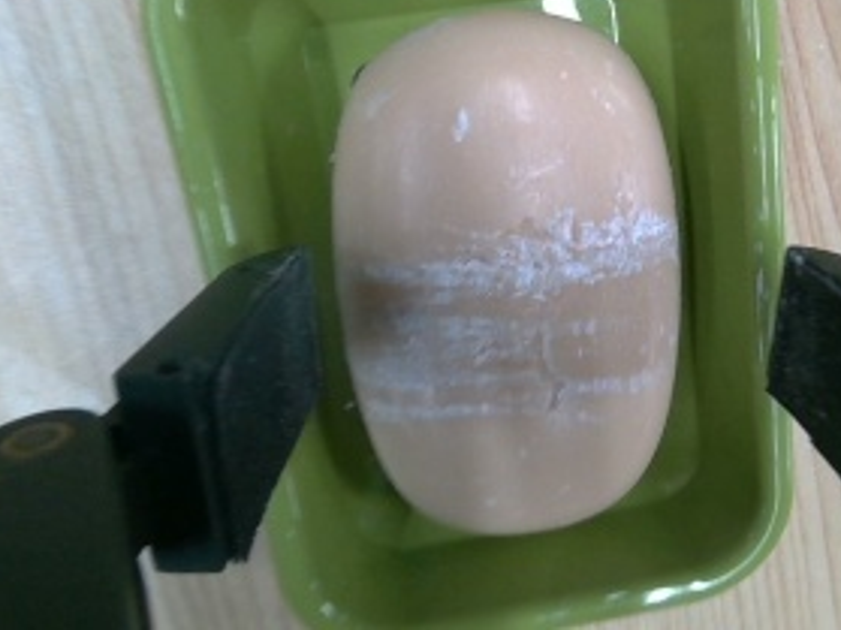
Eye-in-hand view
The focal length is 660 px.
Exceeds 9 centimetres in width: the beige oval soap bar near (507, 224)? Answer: no
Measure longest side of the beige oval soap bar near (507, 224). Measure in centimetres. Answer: 8.2 centimetres
